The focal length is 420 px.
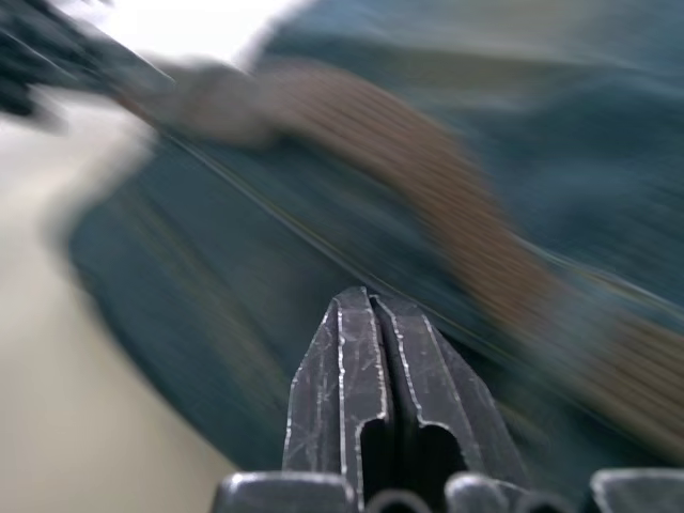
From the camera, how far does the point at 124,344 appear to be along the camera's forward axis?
15.5cm

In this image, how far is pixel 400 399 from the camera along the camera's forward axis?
6.4cm

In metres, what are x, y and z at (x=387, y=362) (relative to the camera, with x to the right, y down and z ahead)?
(0.007, 0.018, 0.069)

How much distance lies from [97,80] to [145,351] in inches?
4.58

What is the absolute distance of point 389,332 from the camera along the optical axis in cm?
7.4

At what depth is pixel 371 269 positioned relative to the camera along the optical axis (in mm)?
116

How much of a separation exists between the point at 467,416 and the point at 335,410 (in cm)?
1.9

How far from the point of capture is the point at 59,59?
180 millimetres

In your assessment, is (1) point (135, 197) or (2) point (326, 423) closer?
(2) point (326, 423)

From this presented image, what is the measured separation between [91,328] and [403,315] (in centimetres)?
14.6

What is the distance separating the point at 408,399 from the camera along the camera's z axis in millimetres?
63

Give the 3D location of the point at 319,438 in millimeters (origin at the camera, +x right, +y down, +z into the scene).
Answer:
(-3, 25, 57)

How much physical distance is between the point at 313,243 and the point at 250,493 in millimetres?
86

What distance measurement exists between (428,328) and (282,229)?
0.076 m

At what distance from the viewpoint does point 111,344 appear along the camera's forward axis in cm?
15.9

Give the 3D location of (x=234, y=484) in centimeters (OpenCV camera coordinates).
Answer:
(-1.3, 2.8, 5.0)

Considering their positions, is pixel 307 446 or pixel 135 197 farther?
pixel 135 197

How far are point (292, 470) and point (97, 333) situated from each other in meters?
0.143

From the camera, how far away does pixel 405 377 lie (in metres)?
0.065

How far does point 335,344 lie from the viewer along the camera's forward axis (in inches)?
2.85
